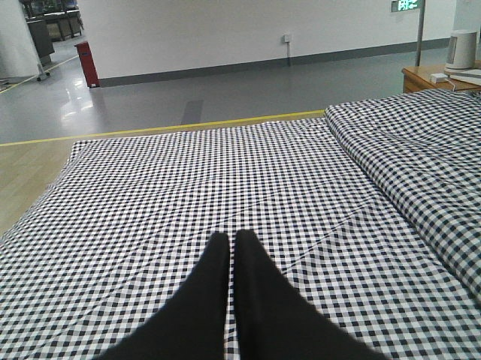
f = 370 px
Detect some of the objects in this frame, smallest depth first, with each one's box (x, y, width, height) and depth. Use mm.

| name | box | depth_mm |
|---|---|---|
| white cylindrical container | [445, 29, 32, 43] | 1761 |
| wooden cabinet | [402, 61, 79, 32] | 1857 |

